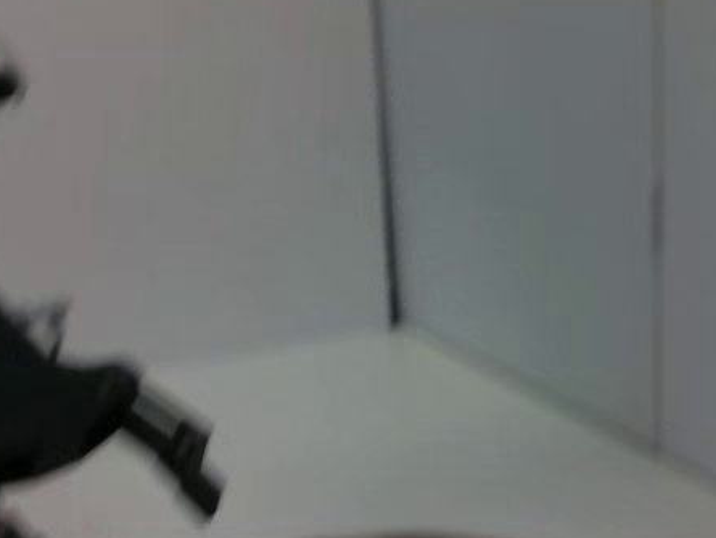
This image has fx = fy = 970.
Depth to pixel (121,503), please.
65.6 centimeters

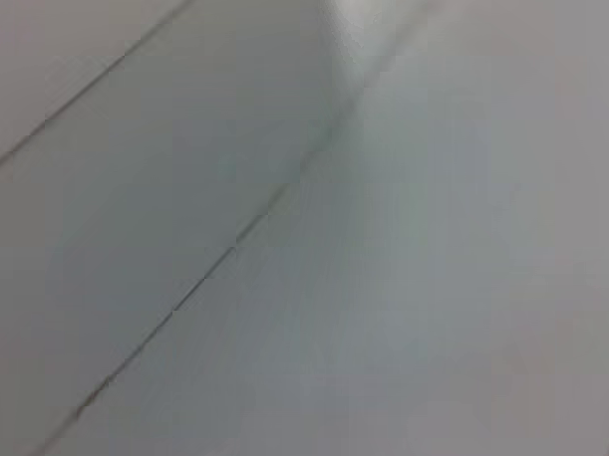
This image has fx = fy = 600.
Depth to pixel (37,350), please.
63.6 centimeters

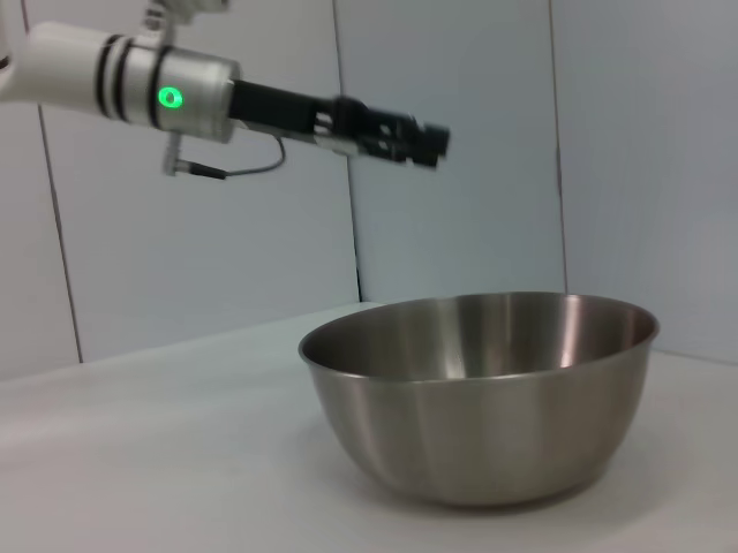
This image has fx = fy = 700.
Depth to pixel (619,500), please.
39.9 centimeters

